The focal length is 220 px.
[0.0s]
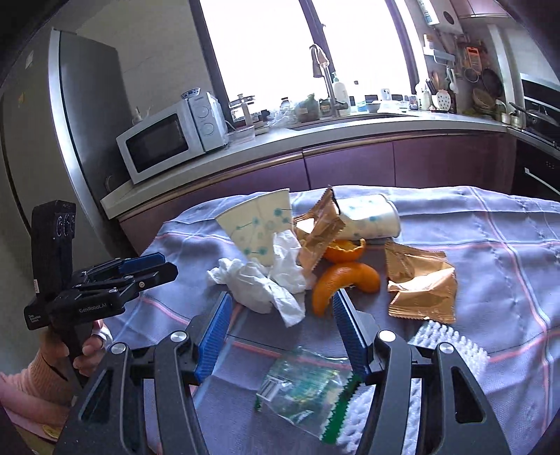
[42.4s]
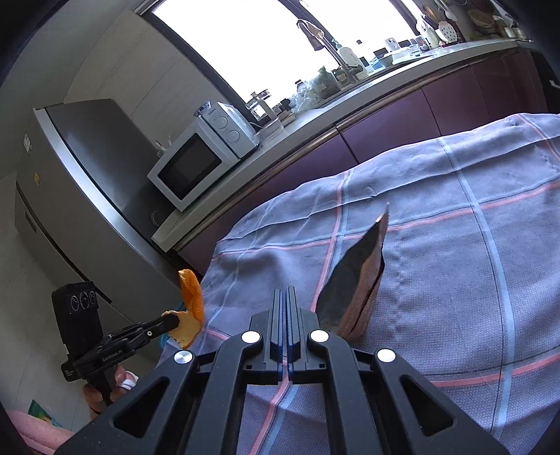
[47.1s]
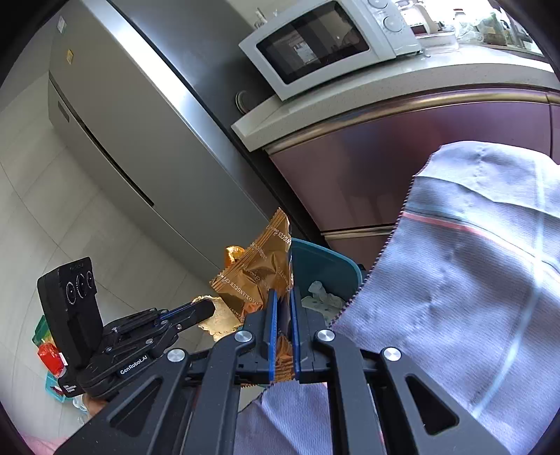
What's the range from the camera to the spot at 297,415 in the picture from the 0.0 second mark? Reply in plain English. 0.104 m, roughly.
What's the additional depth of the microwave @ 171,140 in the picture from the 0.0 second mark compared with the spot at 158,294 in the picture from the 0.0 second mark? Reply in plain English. Roughly 0.450 m farther from the camera.
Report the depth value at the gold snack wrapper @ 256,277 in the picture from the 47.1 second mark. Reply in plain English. Roughly 0.137 m.
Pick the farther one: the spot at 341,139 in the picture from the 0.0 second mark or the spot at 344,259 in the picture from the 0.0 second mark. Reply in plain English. the spot at 341,139 in the picture from the 0.0 second mark
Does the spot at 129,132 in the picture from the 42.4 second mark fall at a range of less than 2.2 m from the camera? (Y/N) Y
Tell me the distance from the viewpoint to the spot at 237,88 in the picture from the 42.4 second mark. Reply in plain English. Depth: 1.023 m.
